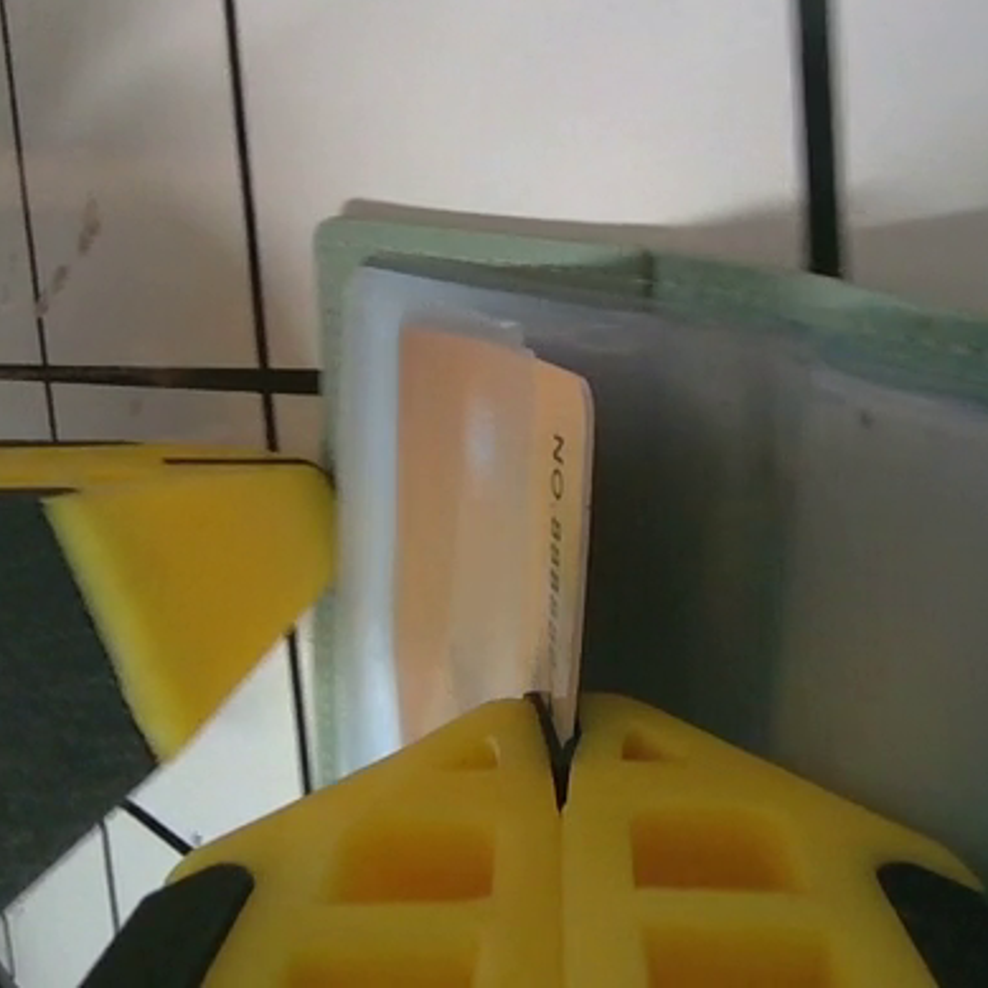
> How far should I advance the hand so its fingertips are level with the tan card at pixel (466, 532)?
3.2 centimeters in the pointing direction.
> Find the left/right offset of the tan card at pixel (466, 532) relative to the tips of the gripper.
That's 1.1 centimeters to the left.
